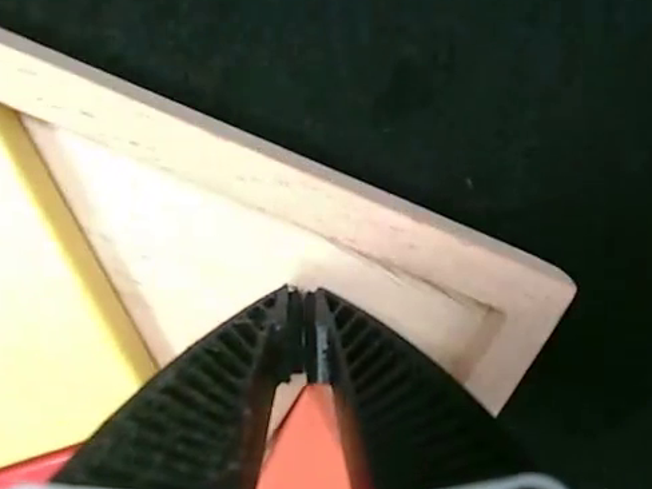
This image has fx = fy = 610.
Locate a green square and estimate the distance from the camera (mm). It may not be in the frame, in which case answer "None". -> None
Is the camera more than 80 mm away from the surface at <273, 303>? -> yes
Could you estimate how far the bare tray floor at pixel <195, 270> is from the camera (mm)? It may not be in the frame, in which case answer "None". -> about 118 mm
